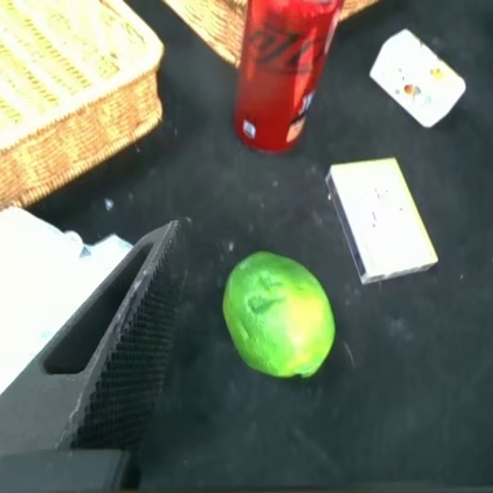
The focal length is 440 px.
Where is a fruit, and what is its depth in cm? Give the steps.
Position in the image: (277, 315)
Opposite edges: (278, 255), (278, 377)
Span in the image = 377 - 255 = 122 px
Actual span ≈ 7.3 cm
Depth = focal length × actual span / span in the image = 440 × 7.3 / 122 = 26.3 cm
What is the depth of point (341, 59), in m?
0.44
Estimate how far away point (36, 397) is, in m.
0.07
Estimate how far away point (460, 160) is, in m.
0.43
